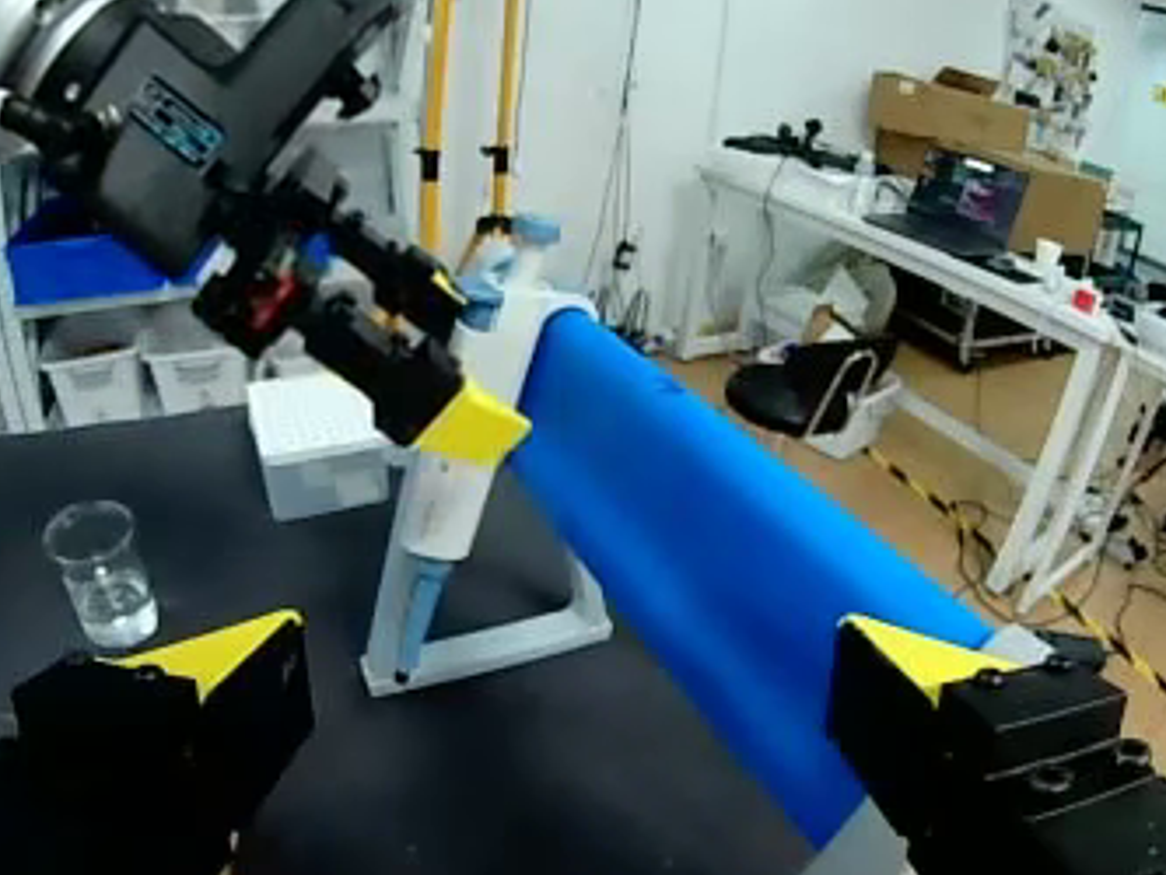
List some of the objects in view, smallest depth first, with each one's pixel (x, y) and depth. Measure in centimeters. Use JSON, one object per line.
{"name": "blue roll", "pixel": [730, 568], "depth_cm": 18.3}
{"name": "clear glass cup", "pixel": [92, 544], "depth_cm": 40.4}
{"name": "white storage bin", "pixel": [320, 449], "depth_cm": 54.7}
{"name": "white desk", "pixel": [1052, 484], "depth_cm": 146.6}
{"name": "black chair", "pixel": [814, 390], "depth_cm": 158.3}
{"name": "white storage bin", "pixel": [92, 365], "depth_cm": 167.8}
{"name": "white storage bin", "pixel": [194, 369], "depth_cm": 179.1}
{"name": "black laptop", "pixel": [961, 204], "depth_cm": 185.5}
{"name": "cardboard box", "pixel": [898, 103], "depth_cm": 279.2}

